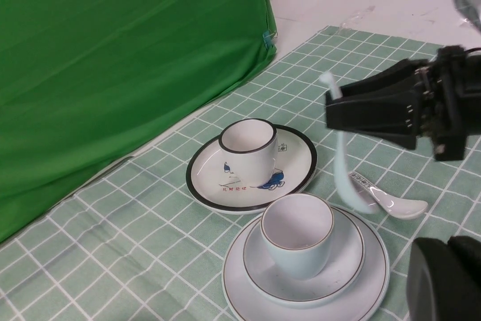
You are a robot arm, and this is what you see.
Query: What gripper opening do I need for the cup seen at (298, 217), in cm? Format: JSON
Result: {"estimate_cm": 6.7}
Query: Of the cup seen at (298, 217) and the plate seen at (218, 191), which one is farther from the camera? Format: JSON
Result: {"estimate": "plate"}
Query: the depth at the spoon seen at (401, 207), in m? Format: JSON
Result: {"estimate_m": 0.490}
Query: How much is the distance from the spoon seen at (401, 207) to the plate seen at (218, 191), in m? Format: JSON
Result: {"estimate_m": 0.245}
